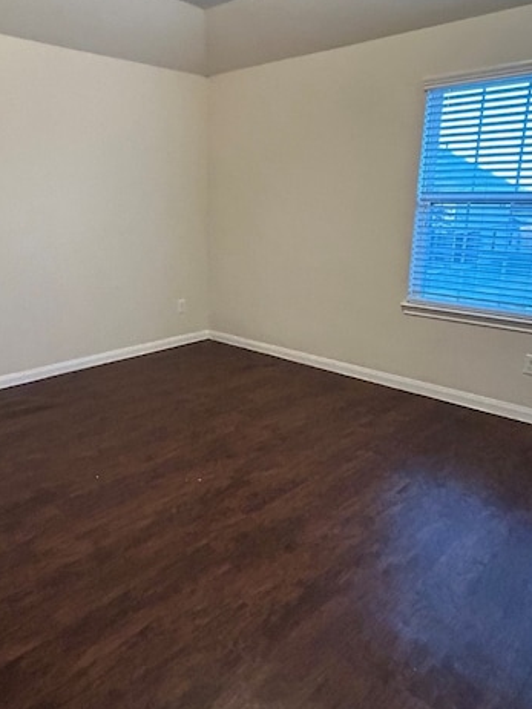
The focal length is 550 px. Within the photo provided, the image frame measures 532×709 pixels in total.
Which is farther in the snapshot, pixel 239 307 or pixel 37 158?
pixel 239 307

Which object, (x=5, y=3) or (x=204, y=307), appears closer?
(x=5, y=3)

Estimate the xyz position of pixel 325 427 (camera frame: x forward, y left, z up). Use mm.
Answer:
(3318, -339, -429)

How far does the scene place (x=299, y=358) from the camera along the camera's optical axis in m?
4.54

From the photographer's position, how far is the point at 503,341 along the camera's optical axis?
3.53 m

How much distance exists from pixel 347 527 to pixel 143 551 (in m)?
0.86

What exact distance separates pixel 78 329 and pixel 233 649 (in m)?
3.01

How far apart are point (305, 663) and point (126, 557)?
0.78m

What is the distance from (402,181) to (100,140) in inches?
87.3

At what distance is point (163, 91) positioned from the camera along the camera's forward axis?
4.30m

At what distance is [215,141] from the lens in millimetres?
4719

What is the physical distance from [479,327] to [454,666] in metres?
2.32

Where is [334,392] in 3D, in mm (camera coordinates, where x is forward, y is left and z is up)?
(3908, -465, -258)

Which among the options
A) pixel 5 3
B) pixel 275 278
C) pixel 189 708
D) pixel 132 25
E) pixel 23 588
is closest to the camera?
pixel 189 708

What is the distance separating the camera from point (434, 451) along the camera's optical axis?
3.09 meters

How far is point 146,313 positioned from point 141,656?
10.8 ft

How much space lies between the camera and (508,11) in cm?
314

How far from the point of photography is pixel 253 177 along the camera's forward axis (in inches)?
178

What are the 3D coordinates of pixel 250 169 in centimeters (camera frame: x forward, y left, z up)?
(452, 15, 155)

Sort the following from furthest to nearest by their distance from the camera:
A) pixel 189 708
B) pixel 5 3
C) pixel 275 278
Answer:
pixel 275 278 > pixel 5 3 > pixel 189 708

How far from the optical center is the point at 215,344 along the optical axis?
5007 mm

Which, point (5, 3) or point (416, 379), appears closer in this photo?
point (5, 3)

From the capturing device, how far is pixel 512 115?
3289mm
